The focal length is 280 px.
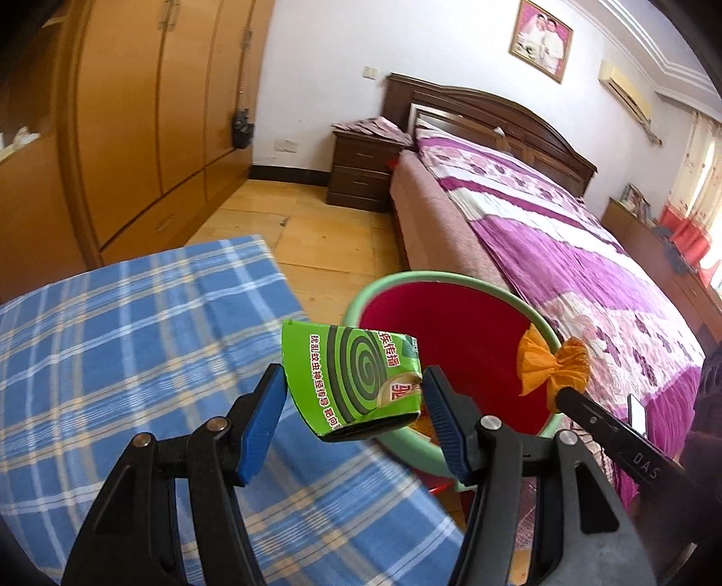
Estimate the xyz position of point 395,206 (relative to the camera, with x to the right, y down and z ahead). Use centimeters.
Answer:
(21.6, -52.9, 152.2)

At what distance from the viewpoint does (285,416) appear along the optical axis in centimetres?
19.6

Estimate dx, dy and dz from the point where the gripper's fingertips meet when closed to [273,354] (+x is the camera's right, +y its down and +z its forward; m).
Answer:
(-0.075, 0.016, 0.106)

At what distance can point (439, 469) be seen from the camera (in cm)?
17.0

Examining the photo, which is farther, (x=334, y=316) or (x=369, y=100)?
(x=369, y=100)

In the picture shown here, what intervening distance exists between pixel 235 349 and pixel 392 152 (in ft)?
5.472

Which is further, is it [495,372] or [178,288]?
[495,372]

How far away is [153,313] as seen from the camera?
23.7 cm

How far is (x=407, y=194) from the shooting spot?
1.308m

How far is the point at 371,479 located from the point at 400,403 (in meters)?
0.106

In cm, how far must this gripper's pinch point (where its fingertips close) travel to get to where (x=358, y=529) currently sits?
12.2

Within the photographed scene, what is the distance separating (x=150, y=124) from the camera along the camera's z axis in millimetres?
624

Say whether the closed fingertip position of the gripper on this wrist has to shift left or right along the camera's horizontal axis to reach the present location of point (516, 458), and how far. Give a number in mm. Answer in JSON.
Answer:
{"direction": "right", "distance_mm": 43}

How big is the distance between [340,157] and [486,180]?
0.884 metres

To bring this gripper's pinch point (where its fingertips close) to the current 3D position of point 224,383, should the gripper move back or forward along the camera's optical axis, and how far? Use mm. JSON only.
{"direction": "forward", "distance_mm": 74}

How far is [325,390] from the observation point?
110 mm

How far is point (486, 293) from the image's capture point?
330 mm

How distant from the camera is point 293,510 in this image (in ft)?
0.469

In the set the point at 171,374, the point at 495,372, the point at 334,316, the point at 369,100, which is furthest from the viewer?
the point at 369,100

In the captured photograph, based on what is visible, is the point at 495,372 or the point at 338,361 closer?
the point at 338,361

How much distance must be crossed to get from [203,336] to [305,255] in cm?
112.5

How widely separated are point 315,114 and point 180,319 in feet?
6.416

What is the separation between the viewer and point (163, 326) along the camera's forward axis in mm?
229

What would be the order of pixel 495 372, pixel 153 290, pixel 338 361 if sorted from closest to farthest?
pixel 338 361, pixel 153 290, pixel 495 372

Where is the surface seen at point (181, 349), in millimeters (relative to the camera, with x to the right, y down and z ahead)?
(-163, 47, 216)

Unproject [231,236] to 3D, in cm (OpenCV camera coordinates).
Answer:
(-66.1, -32.7, 133.2)

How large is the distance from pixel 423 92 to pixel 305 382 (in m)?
2.091
